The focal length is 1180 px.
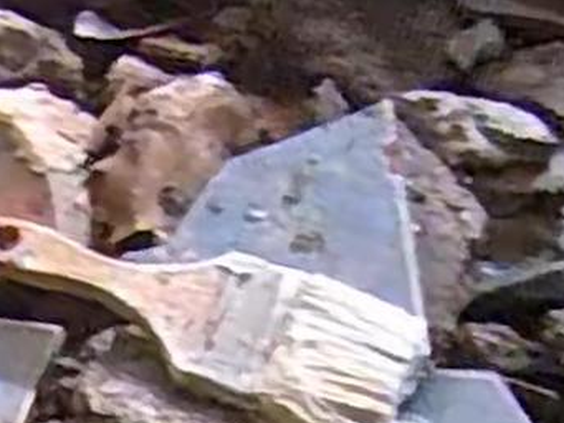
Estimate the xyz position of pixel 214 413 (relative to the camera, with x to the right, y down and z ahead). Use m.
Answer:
(-0.026, 0.079, 0.458)

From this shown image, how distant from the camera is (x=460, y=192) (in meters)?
0.532

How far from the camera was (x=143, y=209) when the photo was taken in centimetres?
53.4

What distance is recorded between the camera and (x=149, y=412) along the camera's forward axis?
0.458 m

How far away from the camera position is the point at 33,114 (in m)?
0.557

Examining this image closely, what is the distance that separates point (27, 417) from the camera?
482 millimetres

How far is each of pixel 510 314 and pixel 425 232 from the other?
53mm

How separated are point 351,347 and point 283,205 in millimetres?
86

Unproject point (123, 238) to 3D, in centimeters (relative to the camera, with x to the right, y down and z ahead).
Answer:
(-7.2, 1.2, 53.2)

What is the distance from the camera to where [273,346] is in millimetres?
462

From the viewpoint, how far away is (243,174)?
53.7 cm

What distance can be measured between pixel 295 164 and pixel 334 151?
0.063 feet

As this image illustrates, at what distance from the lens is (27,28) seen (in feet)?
1.945

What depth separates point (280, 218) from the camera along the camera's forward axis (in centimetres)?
52.0

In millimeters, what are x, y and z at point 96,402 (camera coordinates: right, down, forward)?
(-73, 75, 461)
